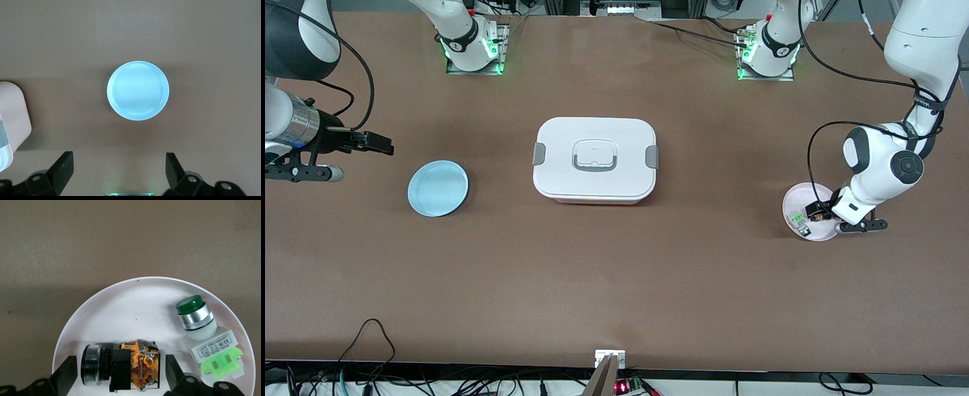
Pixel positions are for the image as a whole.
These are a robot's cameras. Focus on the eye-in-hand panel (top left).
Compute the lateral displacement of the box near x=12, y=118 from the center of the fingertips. Something like 302 mm to the left.
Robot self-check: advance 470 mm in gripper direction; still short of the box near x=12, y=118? No
